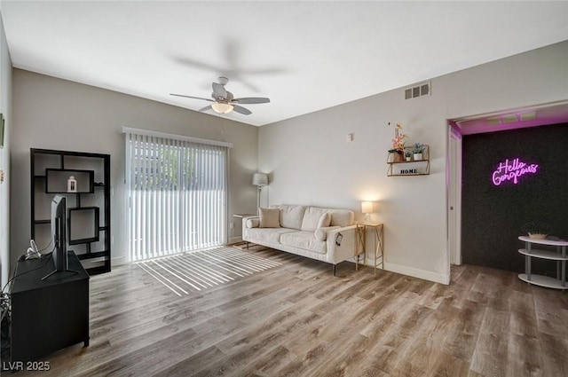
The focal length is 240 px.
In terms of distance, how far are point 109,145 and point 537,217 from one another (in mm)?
6928

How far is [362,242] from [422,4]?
328 centimetres

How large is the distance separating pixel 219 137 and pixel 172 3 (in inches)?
137

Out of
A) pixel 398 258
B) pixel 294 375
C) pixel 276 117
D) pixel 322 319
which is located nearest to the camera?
pixel 294 375

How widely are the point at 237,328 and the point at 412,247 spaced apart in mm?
2845

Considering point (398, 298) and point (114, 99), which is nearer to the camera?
point (398, 298)

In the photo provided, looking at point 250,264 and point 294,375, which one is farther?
point 250,264

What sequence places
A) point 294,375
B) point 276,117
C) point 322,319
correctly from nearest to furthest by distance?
1. point 294,375
2. point 322,319
3. point 276,117

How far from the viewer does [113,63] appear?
10.4ft

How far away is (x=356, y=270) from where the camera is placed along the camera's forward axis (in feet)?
13.0

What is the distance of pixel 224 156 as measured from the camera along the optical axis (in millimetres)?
5578

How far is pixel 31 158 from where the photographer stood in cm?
322

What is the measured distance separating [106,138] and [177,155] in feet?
3.81

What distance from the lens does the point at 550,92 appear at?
8.99 ft

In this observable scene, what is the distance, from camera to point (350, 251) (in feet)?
12.8

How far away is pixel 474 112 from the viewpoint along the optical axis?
3213 mm

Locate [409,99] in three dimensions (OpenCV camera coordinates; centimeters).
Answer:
(195, -138, 377)

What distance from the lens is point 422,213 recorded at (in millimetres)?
3648

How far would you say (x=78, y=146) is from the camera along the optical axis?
3.74 metres

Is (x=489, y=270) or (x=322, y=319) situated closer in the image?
(x=322, y=319)

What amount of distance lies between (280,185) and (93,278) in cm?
384

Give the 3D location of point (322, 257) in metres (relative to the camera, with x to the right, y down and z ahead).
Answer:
(0.60, 1.08, 3.80)

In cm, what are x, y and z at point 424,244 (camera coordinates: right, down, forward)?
(210, 83, 362)
